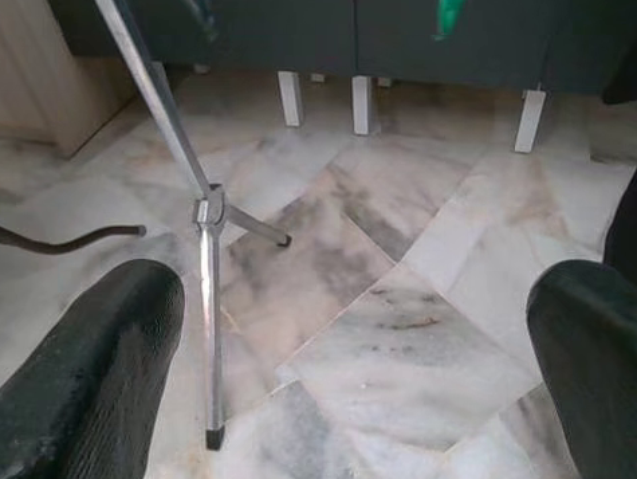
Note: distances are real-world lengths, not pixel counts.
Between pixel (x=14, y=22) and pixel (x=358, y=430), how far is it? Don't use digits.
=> Four feet.
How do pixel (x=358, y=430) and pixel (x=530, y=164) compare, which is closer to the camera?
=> Pixel (x=358, y=430).
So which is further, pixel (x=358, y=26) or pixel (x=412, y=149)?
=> Pixel (x=412, y=149).
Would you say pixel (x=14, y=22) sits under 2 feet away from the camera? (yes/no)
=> No.
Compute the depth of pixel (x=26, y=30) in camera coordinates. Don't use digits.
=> Four feet.
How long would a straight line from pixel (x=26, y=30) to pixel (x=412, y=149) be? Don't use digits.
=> Three feet.
